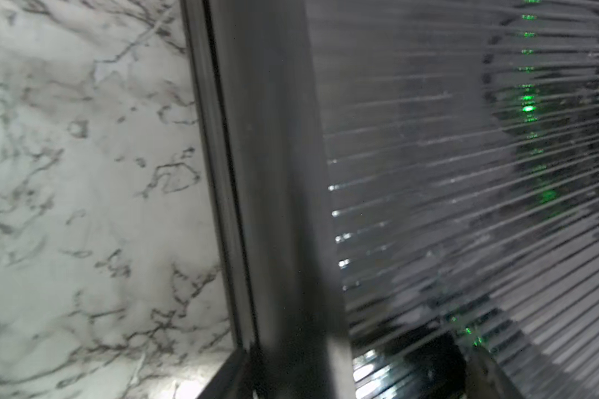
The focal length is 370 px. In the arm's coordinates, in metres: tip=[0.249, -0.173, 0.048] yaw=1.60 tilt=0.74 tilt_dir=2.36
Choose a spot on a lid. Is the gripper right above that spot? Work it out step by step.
Lid: pixel (497, 105)
Spot straight below the gripper: (346, 360)
Offset right in the picture ≈ 0.042 m
Offset up in the picture ≈ 0.062 m
Picture right, in the arm's axes = (cos(yaw), sin(yaw)) = (cos(1.60), sin(1.60)) = (-0.029, 1.000)
Picture up, in the arm's axes = (-sin(yaw), cos(yaw)) = (-1.000, -0.029)
Move = offset right · picture right + offset up · picture up = 0.042 · (-0.029, 1.000) + 0.062 · (-1.000, -0.029) = (-0.063, 0.040) m
New position = tip + move = (0.249, -0.173) + (-0.063, 0.040) = (0.186, -0.133) m
Distance to move = √((-0.063)² + 0.040²) = 0.075 m
Lined up (within 0.02 m)? 0.075 ≥ 0.02, so no
